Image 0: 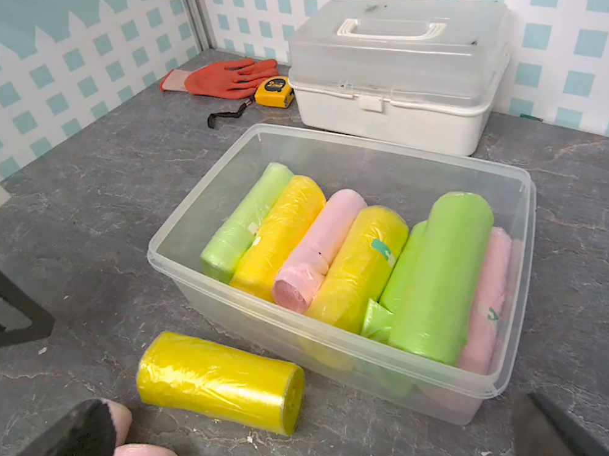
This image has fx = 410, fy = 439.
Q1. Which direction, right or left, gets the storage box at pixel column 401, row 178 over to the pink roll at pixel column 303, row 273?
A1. Left

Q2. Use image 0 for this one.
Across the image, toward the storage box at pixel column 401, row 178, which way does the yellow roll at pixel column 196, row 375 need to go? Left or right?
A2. Right

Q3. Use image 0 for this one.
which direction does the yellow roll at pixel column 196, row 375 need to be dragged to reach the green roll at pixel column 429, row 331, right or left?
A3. Right

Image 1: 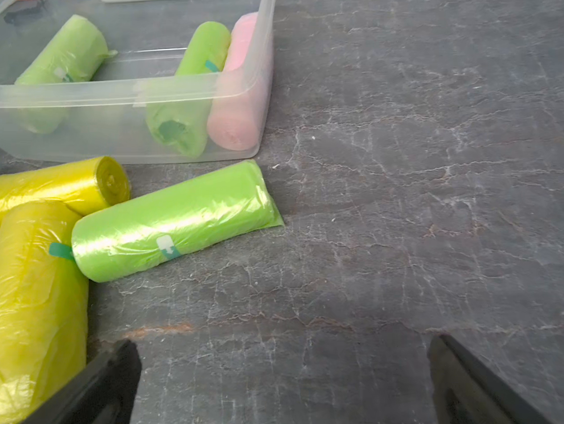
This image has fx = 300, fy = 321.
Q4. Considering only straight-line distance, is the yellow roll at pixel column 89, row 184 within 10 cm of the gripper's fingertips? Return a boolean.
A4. False

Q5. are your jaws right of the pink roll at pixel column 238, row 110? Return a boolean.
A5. True

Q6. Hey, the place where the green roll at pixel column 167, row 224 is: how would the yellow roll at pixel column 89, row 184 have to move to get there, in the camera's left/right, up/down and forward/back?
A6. Right 7.0 cm; down 2.7 cm; back 2.2 cm

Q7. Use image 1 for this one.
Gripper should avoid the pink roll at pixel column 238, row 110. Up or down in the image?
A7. Down

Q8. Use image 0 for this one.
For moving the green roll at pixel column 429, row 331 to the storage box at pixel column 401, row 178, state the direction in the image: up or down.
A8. Up

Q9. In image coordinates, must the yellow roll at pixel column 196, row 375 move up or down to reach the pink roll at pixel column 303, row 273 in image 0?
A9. Up

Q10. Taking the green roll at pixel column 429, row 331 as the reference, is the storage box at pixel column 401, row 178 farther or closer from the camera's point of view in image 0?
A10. Farther

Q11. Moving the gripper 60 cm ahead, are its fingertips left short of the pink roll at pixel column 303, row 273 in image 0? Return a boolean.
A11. False

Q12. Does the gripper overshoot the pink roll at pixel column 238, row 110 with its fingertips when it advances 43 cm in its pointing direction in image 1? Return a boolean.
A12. True

